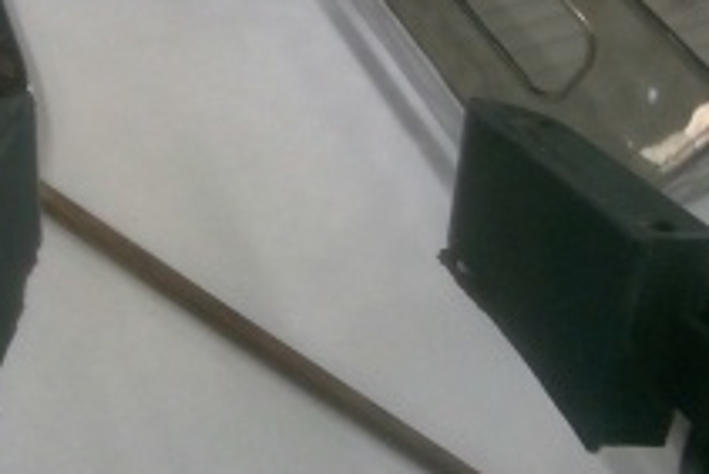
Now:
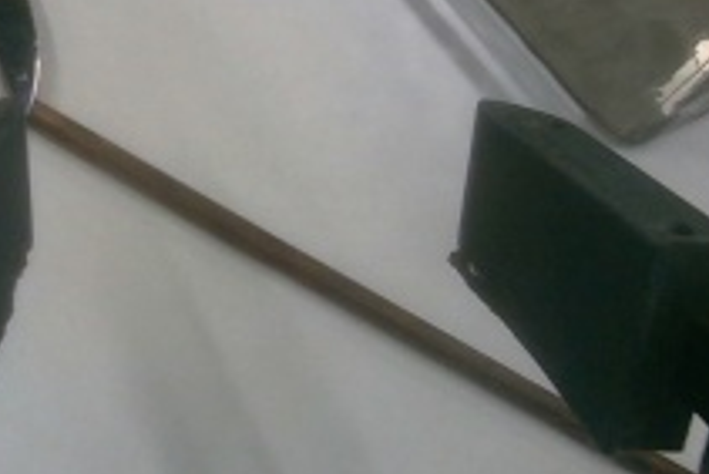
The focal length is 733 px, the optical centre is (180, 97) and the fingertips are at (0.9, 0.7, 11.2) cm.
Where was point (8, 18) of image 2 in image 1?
[7, 92]
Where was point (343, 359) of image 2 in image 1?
[300, 438]
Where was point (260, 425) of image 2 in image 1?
out of view
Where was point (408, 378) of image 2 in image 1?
[359, 458]
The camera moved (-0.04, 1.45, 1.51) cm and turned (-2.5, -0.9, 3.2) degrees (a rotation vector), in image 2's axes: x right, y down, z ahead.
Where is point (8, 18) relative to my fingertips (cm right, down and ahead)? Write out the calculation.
In image 1: (7, 92)
Lens distortion: small
Corrected for the turn = (7, 92) rotated by (2.5, 0.9, -3.2) degrees = (18, 69)
Disparity in y = 69 − 18 = 51 px
Pixels from centre = 69 − 97 = -28 px
Depth = (focal length × move down − pixels from centre × move ahead) ÷ disparity = (733 × 1.45 − (-28) × 1.51) ÷ 51 = (1062.85 − (-42.28)) ÷ 51 = 1105.13 ÷ 51 = 21.7 cm
Right of the camera = (x − centre x) × depth ÷ focal length = (8 − 180) × 21.7 ÷ 733 = -5.1 cm
Down from the camera = (y − centre y) × depth ÷ focal length = (18 − 97) × 21.7 ÷ 733 = -2.3 cm
Offset = (right, down, depth) − fingertips = (-5.1, -2.3, 21.7) − (0.9, 0.7, 11.2) = (-6.0, -3.0, 10.5) cm
Between the fingers? no
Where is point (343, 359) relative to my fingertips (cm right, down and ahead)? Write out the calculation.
In image 1: (300, 438)
Lens distortion: small
Corrected for the turn = (300, 438) rotated by (2.5, 0.9, -3.2) degrees = (327, 393)
Disparity in y = 393 − 359 = 34 px
Pixels from centre = 393 − 97 = 296 px
Depth = (focal length × move down − pixels from centre × move ahead) ÷ disparity = (733 × 1.45 − 296 × 1.51) ÷ 34 = (1062.85 − 446.96) ÷ 34 = 615.89 ÷ 34 = 18.1 cm
Right of the camera = (x − centre x) × depth ÷ focal length = (343 − 180) × 18.1 ÷ 733 = 4.0 cm
Down from the camera = (y − centre y) × depth ÷ focal length = (359 − 97) × 18.1 ÷ 733 = 6.5 cm
Offset = (right, down, depth) − fingertips = (4.0, 6.5, 18.1) − (0.9, 0.7, 11.2) = (3.1, 5.8, 6.9) cm
Between the fingers? no
